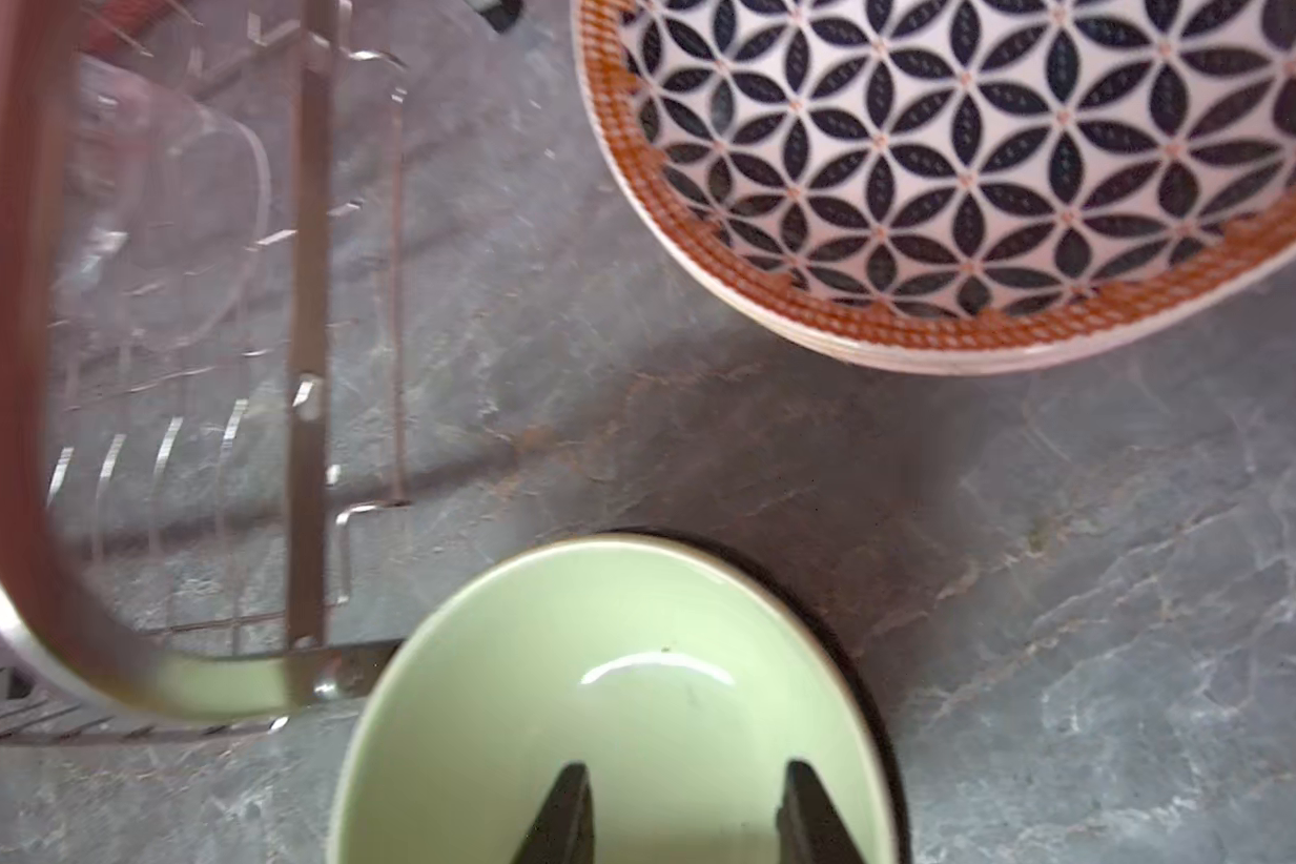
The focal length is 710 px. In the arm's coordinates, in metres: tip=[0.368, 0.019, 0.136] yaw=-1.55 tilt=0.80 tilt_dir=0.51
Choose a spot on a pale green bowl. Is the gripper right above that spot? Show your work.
Pale green bowl: at (605, 720)
Going straight down, the gripper lands at: (807, 715)
Error right in the image: about -0.054 m
Error up in the image: about -0.006 m
Image right, in the arm's axes = (cos(yaw), sin(yaw)) = (cos(-1.55), sin(-1.55)) = (0.021, -1.000)
Image up, in the arm's axes = (-sin(yaw), cos(yaw)) = (1.000, 0.021)
Move = error right * image right + error up * image up = -0.054 * (0.021, -1.000) + (-0.006) * (1.000, 0.021) = (-0.007, 0.054) m
Target = tip + move = (0.368, 0.019) + (-0.007, 0.054) = (0.361, 0.073) m
Length of the move = sqrt((-0.007)^2 + 0.054^2) = 0.054 m
Lined up (within 0.02 m)? 0.054 >= 0.02, so no
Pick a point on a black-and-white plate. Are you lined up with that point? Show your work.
Black-and-white plate: at (1042, 66)
Going straight down, the gripper lands at: (807, 715)
Error right in the image: about 0.063 m
Error up in the image: about 0.148 m
Image right, in the arm's axes = (cos(yaw), sin(yaw)) = (cos(-1.55), sin(-1.55)) = (0.021, -1.000)
Image up, in the arm's axes = (-sin(yaw), cos(yaw)) = (1.000, 0.021)
Move = error right * image right + error up * image up = 0.063 * (0.021, -1.000) + 0.148 * (1.000, 0.021) = (0.149, -0.060) m
Target = tip + move = (0.368, 0.019) + (0.149, -0.060) = (0.517, -0.041) m
Length of the move = sqrt(0.149^2 + (-0.060)^2) = 0.161 m
Lined up (within 0.02 m)? 0.161 >= 0.02, so no
